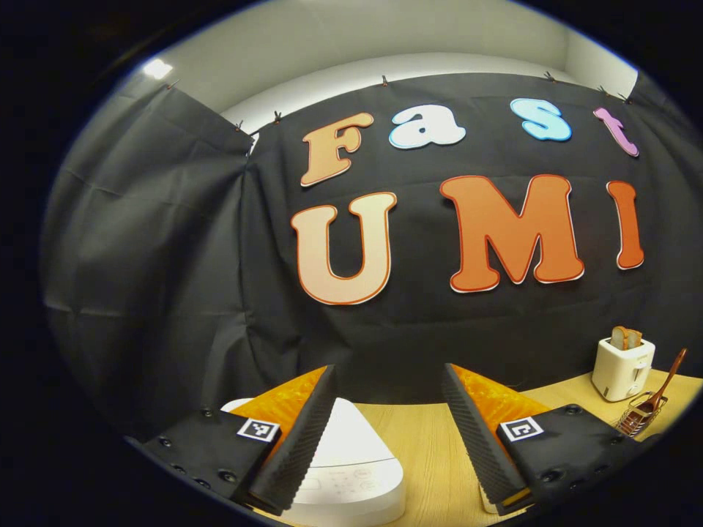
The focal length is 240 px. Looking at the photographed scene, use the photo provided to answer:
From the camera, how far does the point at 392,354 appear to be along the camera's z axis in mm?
533

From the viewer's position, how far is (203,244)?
2.276ft

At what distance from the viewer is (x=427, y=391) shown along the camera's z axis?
0.511m

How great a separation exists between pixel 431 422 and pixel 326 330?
40.0 cm

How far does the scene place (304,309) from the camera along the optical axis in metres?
0.663

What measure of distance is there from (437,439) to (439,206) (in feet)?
2.019

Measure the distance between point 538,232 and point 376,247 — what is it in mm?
378

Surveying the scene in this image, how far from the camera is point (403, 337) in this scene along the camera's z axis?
1.704ft

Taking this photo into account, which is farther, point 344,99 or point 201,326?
point 344,99

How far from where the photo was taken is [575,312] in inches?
14.26

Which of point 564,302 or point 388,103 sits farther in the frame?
point 388,103

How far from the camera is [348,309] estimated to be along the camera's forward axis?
576 millimetres

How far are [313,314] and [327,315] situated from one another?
5.8 cm

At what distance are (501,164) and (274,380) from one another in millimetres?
995

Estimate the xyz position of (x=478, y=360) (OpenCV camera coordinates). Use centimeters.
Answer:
(29.7, 26.9, 45.8)

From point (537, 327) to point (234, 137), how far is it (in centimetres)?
142.7

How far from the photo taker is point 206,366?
582 mm

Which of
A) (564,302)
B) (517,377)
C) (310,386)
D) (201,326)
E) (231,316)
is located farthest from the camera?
(231,316)

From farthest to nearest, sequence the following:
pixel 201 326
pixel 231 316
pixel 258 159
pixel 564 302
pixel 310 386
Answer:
pixel 258 159 → pixel 231 316 → pixel 201 326 → pixel 564 302 → pixel 310 386

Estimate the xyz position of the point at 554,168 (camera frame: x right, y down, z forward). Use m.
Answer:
(0.482, -0.273, 0.365)

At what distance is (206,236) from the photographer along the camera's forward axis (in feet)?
2.326

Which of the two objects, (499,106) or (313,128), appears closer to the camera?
(499,106)

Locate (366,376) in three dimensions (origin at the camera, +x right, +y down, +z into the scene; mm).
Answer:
(31, 347, 566)
